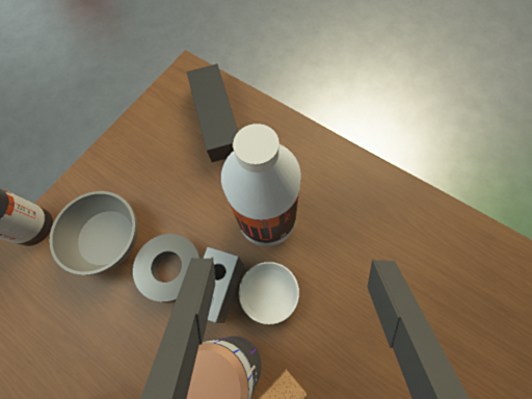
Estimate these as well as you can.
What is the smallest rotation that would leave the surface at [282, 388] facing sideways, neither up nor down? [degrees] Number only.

90

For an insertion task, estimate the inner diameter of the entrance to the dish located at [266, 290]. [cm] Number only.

5.6

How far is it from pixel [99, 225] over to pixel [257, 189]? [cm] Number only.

22.4

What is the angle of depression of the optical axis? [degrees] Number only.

69

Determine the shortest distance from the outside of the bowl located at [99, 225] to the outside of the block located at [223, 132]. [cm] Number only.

10.0

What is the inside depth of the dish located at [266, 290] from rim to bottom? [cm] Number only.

1.3

